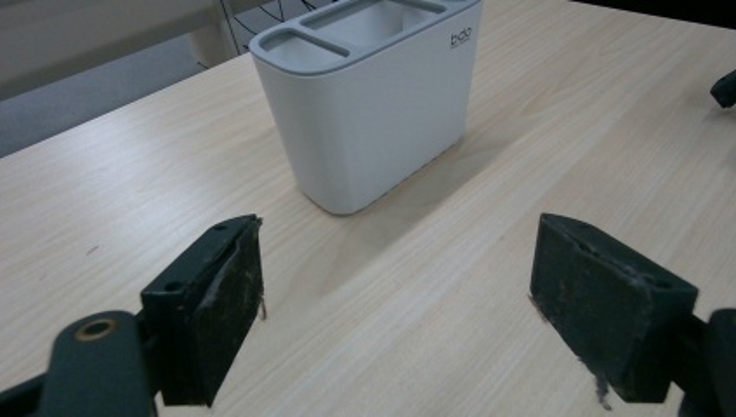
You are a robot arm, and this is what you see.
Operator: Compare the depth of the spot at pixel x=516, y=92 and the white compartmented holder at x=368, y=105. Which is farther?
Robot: The spot at pixel x=516, y=92
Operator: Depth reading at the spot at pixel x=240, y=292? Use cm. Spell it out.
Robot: Nine centimetres
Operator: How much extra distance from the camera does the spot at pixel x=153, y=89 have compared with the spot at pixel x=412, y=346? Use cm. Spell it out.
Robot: One hundred fifty-eight centimetres
